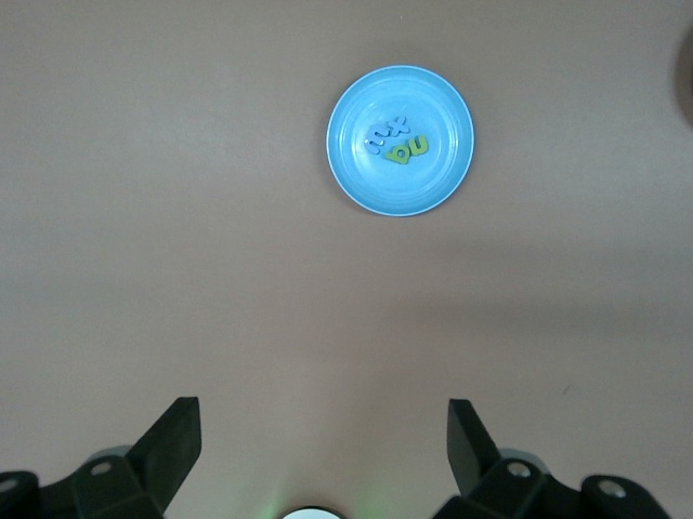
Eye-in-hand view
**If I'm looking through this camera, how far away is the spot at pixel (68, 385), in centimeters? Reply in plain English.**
The range from the camera to the spot at pixel (68, 385) is 68.1 centimeters.

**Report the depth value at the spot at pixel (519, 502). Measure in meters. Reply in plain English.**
From the lens, the spot at pixel (519, 502) is about 0.092 meters away.

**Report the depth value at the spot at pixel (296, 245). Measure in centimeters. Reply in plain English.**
The camera is separated from the spot at pixel (296, 245) by 62.7 centimeters.

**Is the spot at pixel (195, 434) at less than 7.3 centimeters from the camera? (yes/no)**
No

